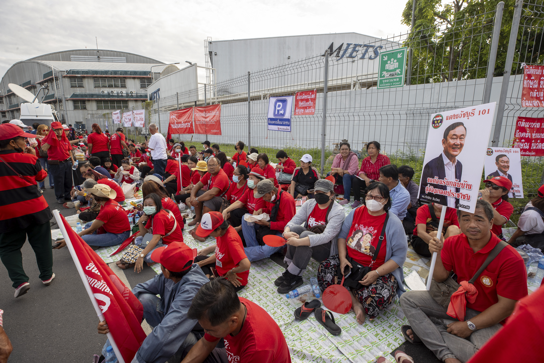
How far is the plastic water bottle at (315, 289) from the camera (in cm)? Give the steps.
Endpoints: (312, 277), (319, 298)
Physical size ~ 26.4 cm
Apparent size = sqrt((319 - 312)**2 + (298 - 277)**2) = 22 px
Focal length ~ 260 px
Depth = focal length * physical size / apparent size = 260 * 26.4 / 22 = 312.0 cm
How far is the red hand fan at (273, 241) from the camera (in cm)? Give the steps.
Endpoints: (262, 239), (286, 241)
Physical size ~ 33.8 cm
Apparent size = sqrt((286 - 262)**2 + (241 - 239)**2) = 24 px
Depth = focal length * physical size / apparent size = 260 * 33.8 / 24 = 366.2 cm
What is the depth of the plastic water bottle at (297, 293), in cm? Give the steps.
Endpoints: (286, 297), (312, 287)
Physical size ~ 32.7 cm
Apparent size = sqrt((312 - 286)**2 + (297 - 287)**2) = 28 px
Depth = focal length * physical size / apparent size = 260 * 32.7 / 28 = 303.6 cm
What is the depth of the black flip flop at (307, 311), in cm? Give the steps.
Endpoints: (295, 318), (318, 300)
Physical size ~ 31.6 cm
Apparent size = sqrt((318 - 295)**2 + (318 - 300)**2) = 29 px
Depth = focal length * physical size / apparent size = 260 * 31.6 / 29 = 283.3 cm
